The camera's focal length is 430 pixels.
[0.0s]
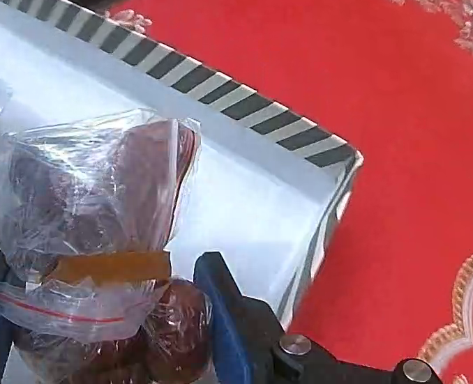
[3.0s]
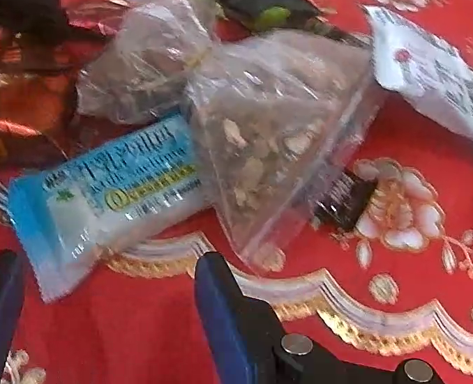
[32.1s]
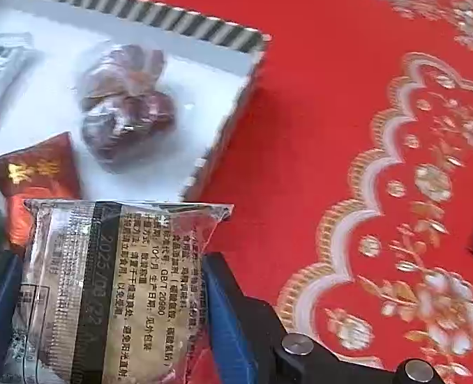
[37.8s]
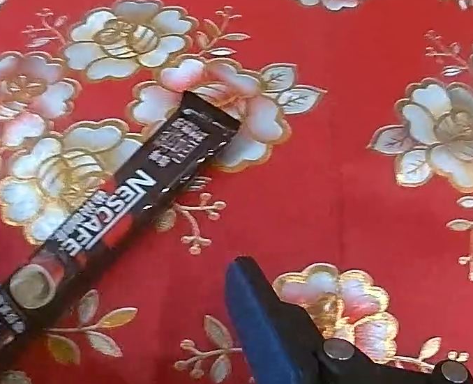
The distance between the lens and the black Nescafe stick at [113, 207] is 0.140 m.
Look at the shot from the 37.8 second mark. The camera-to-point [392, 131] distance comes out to 0.167 m.
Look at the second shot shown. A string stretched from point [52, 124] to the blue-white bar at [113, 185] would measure 0.040 m.
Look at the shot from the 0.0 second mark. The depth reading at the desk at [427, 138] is 0.221 m.
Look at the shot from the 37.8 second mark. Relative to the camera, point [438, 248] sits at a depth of 0.147 m.
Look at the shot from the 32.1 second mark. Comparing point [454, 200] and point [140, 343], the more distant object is point [454, 200].
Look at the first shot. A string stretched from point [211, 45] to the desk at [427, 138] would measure 0.129 m.
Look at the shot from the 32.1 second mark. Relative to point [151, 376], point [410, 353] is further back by 0.094 m.
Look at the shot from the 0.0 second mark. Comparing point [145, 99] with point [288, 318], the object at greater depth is point [145, 99].
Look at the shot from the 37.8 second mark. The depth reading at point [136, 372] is 0.127 m.
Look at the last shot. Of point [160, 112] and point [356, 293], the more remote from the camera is point [160, 112].
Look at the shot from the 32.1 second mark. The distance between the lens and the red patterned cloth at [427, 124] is 0.280 m.
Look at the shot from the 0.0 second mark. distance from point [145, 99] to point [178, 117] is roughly 0.016 m
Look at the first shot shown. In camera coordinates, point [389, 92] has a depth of 0.230 m.
